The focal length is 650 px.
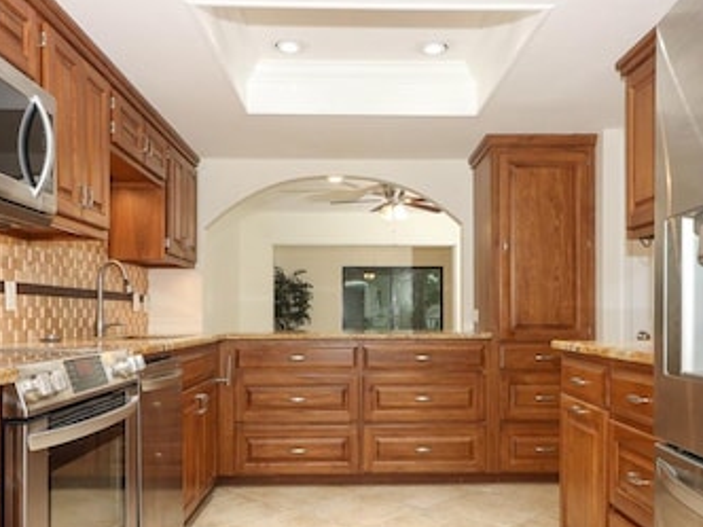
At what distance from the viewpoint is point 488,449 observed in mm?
4010

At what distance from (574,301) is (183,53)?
108 inches

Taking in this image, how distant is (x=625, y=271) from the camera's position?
416cm

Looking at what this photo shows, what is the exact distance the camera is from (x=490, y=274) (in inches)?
167

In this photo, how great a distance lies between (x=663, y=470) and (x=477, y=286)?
10.1ft

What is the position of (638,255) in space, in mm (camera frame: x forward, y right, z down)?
(4158, 1861, -46)

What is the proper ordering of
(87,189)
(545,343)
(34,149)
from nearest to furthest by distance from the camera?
(34,149), (87,189), (545,343)

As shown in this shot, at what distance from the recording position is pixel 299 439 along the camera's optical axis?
3.97 meters

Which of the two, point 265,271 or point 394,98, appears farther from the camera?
point 265,271

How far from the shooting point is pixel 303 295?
727cm

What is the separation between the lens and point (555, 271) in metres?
4.11

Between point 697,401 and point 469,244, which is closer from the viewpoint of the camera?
point 697,401

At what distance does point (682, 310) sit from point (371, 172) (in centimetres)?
338

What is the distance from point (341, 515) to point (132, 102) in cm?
238

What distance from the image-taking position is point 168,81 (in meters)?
3.16

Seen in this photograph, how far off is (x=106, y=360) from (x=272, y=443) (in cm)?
213

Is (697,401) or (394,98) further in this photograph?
(394,98)

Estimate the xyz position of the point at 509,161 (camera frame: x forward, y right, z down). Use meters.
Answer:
(4.15, 1.01, -0.64)

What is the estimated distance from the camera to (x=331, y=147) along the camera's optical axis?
440 centimetres

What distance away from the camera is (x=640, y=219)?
259cm

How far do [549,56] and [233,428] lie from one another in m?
2.73

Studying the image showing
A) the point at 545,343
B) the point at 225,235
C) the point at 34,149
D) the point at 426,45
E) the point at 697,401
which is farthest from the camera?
the point at 225,235

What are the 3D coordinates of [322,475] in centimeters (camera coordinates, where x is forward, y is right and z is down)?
(398, -18, 134)
